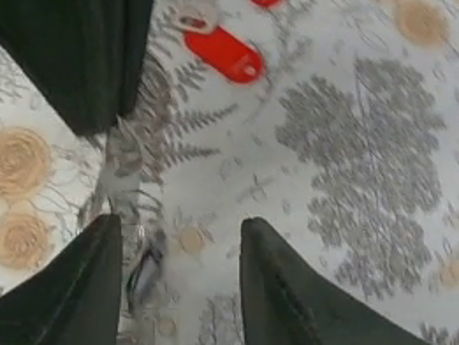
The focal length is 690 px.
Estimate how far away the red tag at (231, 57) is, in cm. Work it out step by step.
Actual size ≈ 4.4 cm
Edges: (193, 32), (259, 76)
Size in the image = √((259 − 193)² + (76 − 32)²) = 79 px
Distance = focal length × actual size / size in the image = 690 × 4.4 / 79 = 38.4 cm
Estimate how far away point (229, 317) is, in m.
0.32
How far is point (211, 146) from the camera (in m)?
0.35
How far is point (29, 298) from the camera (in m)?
0.10
